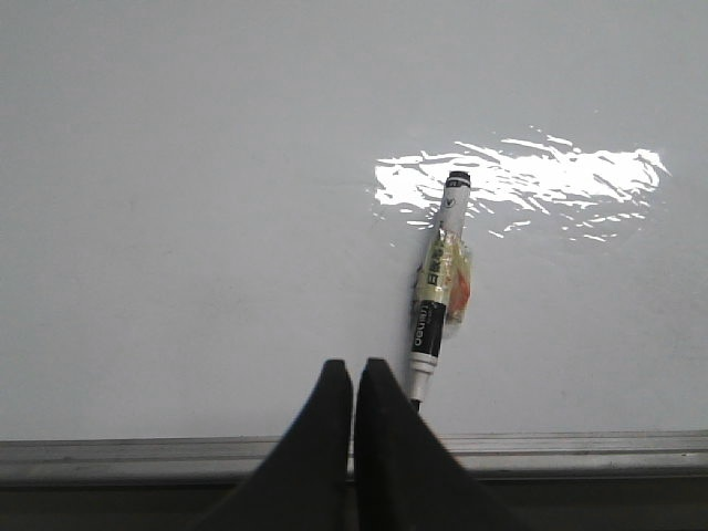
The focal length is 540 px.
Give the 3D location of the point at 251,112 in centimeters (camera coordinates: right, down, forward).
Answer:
(-6.8, -8.6, 36.0)

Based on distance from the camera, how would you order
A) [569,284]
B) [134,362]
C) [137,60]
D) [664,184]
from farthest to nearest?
[137,60] > [664,184] > [569,284] > [134,362]

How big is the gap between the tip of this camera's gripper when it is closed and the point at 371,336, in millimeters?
189

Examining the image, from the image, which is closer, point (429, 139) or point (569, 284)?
point (569, 284)

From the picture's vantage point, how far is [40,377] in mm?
290

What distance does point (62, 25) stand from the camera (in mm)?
383

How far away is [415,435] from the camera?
8.3 cm

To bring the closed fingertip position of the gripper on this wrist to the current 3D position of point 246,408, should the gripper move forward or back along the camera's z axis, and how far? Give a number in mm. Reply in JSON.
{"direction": "forward", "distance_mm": 171}

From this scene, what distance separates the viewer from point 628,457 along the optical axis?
0.925ft

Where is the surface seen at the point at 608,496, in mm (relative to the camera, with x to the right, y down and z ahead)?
(133, 132, 287)

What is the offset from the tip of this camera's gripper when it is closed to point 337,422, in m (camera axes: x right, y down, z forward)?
(-0.002, -0.005, -0.030)

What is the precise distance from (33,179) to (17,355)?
0.354ft

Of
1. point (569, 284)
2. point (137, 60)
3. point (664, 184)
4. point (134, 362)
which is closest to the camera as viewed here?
point (134, 362)

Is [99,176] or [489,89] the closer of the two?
[99,176]

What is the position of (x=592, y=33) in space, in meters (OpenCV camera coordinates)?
(0.169, -0.149, 0.391)

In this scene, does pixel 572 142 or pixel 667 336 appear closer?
pixel 667 336

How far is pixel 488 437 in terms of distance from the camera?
0.286 metres

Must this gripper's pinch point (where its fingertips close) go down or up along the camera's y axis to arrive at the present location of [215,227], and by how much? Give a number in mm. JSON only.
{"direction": "up", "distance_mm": 43}

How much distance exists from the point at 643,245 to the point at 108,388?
0.314 m

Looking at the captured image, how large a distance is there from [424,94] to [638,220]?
0.157m

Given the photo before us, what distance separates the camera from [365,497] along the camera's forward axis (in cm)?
9.2

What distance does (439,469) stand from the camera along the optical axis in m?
0.075

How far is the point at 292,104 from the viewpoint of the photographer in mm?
363

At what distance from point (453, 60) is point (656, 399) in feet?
0.806

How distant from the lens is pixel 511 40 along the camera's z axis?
387 millimetres

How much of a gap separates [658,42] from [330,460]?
418 millimetres

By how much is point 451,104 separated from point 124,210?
219 mm
